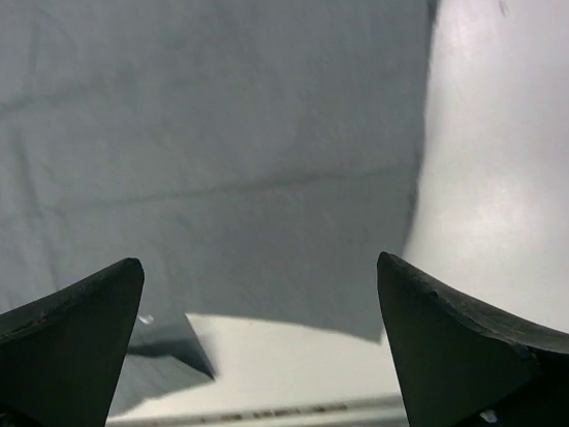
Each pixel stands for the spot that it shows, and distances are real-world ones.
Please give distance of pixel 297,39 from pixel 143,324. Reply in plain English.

That's roughly 253 millimeters.

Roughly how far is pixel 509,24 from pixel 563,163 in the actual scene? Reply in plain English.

I get 88 millimeters.

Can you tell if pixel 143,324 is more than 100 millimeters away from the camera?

Yes

